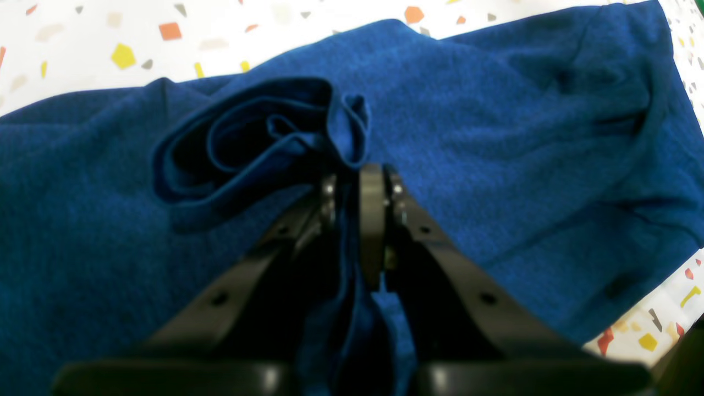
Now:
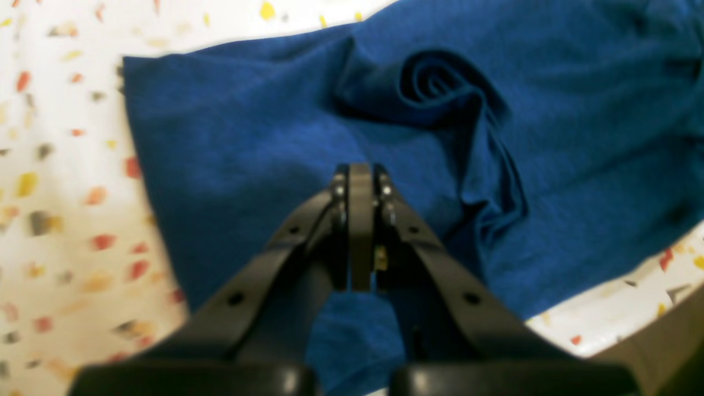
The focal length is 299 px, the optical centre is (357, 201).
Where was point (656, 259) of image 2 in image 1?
[595, 341]
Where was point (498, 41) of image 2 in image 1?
[404, 102]
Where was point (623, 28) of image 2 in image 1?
[541, 89]
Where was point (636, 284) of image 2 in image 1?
hidden
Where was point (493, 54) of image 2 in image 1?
[398, 116]
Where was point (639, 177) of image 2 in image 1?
[567, 252]
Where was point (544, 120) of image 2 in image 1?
[459, 191]
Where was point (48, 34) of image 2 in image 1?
out of view
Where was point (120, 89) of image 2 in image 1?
out of view
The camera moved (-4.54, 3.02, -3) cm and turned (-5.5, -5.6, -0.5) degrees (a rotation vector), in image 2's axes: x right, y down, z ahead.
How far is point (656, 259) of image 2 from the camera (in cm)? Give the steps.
In image 1: (595, 341)
Lens distortion: small
With the camera's turn undone = (595, 341) rotated by (5.5, 5.6, 0.5) degrees = (634, 320)
Disparity in y = 320 - 259 = 61 px
Pixels from centre = 320 - 201 = 119 px
Depth = (focal length * move down - pixels from centre * move ahead) / disparity = (299 * 3.02 - 119 * (-3)) / 61 = (902.98 - (-357)) / 61 = 1259.98 / 61 = 20.7 cm
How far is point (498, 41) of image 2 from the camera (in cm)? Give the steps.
In image 1: (404, 102)
Lens distortion: small
With the camera's turn undone = (404, 102) rotated by (5.5, 5.6, 0.5) degrees = (438, 67)
Disparity in x = 438 - 498 = -60 px
Pixels from centre = 438 - 357 = 81 px
Depth = (focal length * move right - pixels from centre * move ahead) / disparity = (299 * (-4.54) - 81 * (-3)) / (-60) = (-1357.46 - (-243)) / (-60) = -1114.46 / (-60) = 18.6 cm
